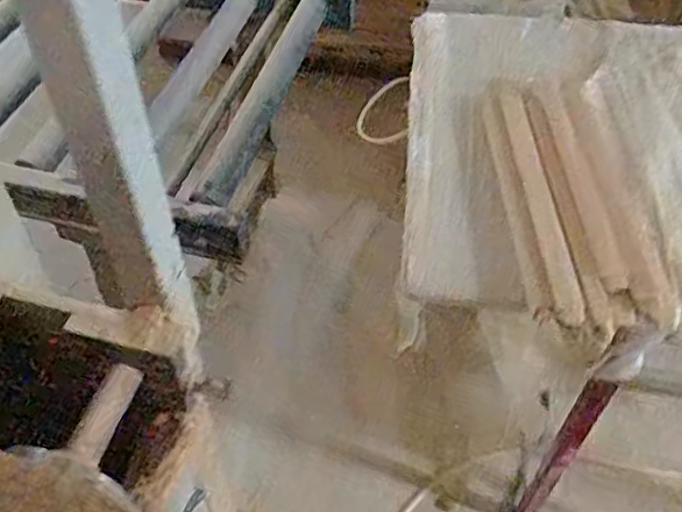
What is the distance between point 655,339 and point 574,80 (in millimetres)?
458

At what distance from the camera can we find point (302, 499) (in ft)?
4.95

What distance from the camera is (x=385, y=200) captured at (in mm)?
2100

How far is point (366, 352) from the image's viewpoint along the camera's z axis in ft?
5.83

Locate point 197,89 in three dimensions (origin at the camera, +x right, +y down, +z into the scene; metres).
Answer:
(-0.398, -0.462, 1.845)

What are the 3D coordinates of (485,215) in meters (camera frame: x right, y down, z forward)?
(0.194, -0.055, 0.930)

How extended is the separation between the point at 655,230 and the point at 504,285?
23.9cm

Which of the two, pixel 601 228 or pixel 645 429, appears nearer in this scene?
pixel 601 228

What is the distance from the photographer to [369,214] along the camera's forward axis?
203.8cm

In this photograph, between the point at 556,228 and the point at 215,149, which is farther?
the point at 215,149

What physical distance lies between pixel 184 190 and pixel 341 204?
46.8 cm

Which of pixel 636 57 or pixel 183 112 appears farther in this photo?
pixel 183 112

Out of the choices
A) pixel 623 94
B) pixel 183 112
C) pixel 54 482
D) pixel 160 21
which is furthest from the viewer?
pixel 183 112

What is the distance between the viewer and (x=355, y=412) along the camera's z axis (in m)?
1.66

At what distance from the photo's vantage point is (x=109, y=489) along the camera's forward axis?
0.60 meters

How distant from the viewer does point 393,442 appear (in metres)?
1.62

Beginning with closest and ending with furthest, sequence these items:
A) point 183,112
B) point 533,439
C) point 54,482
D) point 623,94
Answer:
point 54,482 < point 623,94 < point 533,439 < point 183,112

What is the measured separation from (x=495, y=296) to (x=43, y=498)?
0.57 m

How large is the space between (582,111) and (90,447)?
856 millimetres

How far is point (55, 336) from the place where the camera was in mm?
695

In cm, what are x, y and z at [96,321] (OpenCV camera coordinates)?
(-24.9, 6.6, 68.1)

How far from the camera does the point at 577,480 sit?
1559mm

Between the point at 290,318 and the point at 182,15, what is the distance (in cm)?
81.4
